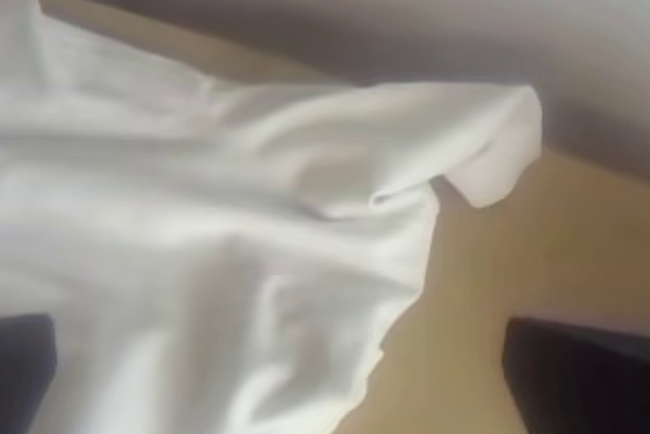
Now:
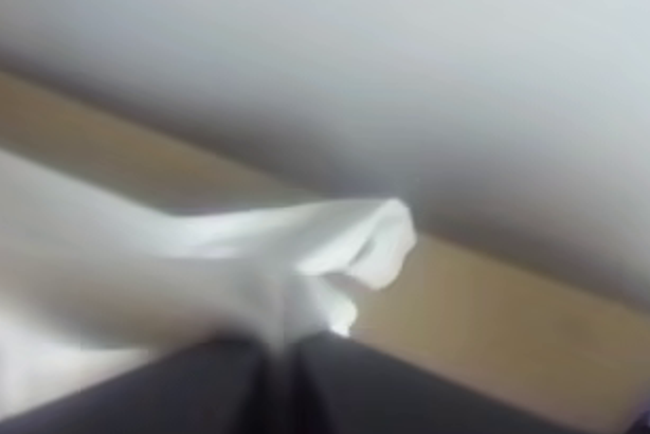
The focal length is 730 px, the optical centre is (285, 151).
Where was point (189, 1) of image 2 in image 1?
out of view
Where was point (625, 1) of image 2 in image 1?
out of view
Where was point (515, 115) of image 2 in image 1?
out of view
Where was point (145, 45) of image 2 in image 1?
out of view
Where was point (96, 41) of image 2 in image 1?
out of view
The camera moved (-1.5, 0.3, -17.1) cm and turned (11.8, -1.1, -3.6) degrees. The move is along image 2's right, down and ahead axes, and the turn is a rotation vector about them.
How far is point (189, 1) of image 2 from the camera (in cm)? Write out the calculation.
In image 1: out of view, so can't triangulate
Estimated depth: about 80.9 cm
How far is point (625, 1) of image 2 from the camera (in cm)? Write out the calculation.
In image 1: out of view, so can't triangulate
Estimated depth: about 55.3 cm
